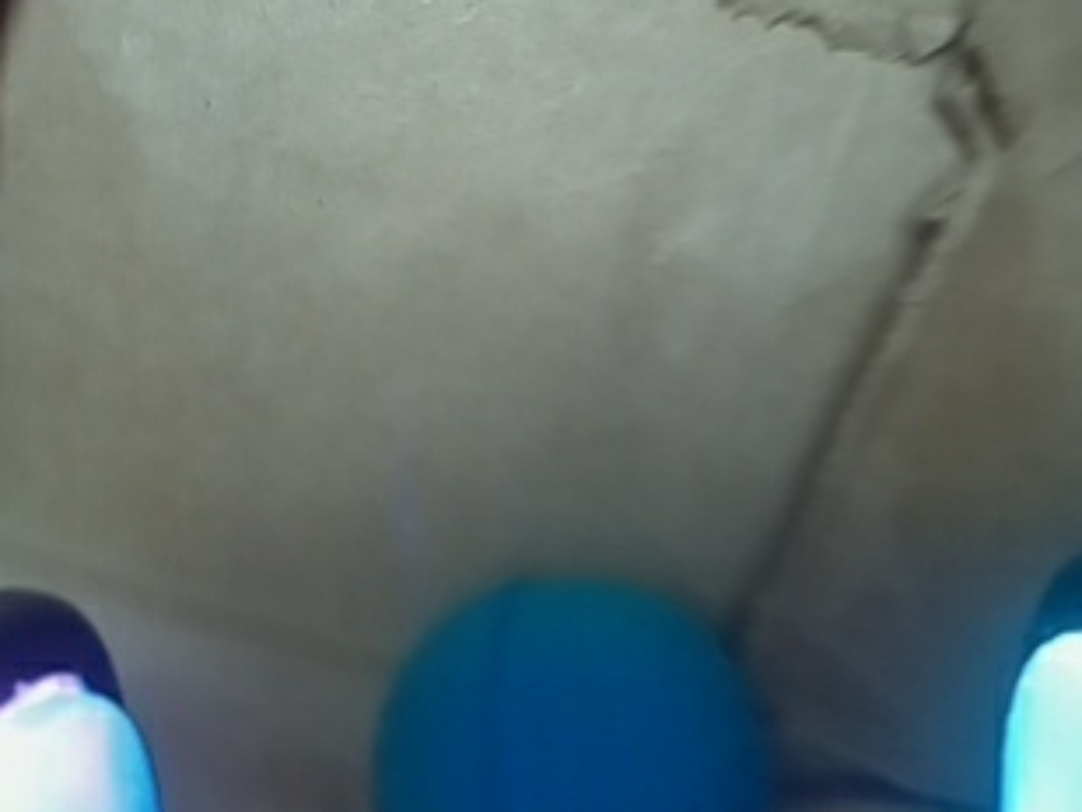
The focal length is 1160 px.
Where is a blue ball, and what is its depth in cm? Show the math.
Pixel: (569, 764)
Opposite edges: (376, 792), (772, 792)
Size in pixels = 772 - 376 = 396 px
Physical size ≈ 3.8 cm
Distance = focal length × physical size / size in pixels = 1160 × 3.8 / 396 = 11.1 cm
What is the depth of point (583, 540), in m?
0.137
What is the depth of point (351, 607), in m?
0.138
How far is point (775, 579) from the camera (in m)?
0.136
